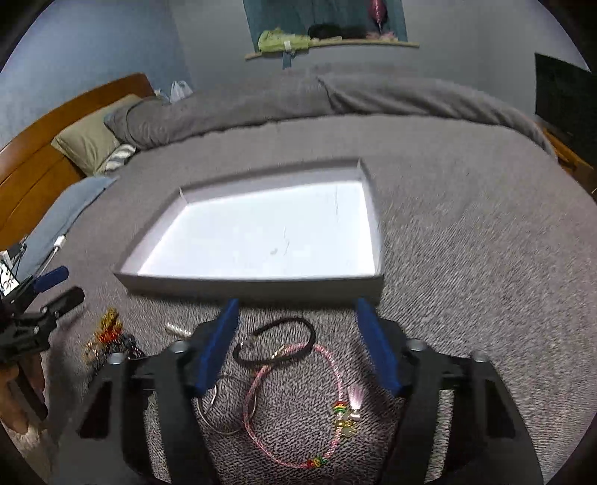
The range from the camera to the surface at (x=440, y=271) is 6.6 in.
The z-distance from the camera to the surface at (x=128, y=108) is 31.4 in.
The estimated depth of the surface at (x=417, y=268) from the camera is 6.9 in.
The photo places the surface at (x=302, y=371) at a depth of 5.4 in.
